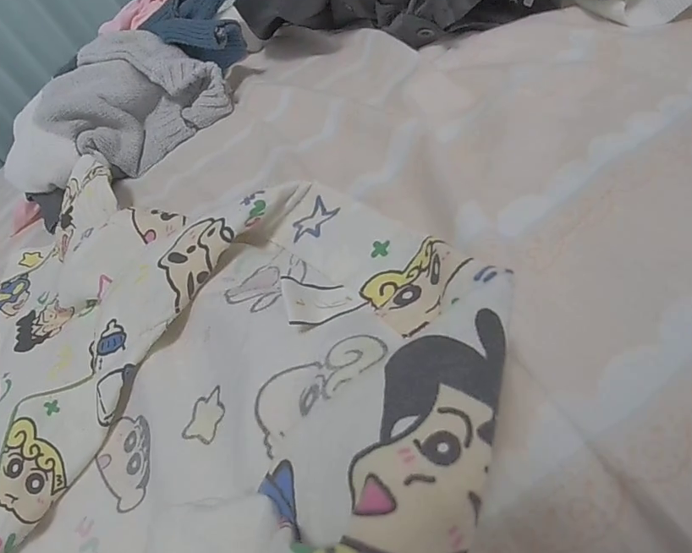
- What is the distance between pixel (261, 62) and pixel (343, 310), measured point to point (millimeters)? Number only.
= 418
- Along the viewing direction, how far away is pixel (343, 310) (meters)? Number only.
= 0.143
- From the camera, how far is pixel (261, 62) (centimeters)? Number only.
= 46.8
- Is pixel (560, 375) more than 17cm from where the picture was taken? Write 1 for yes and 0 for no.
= 0
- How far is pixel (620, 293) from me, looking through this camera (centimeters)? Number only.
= 13.3
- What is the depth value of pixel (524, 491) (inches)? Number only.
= 3.9
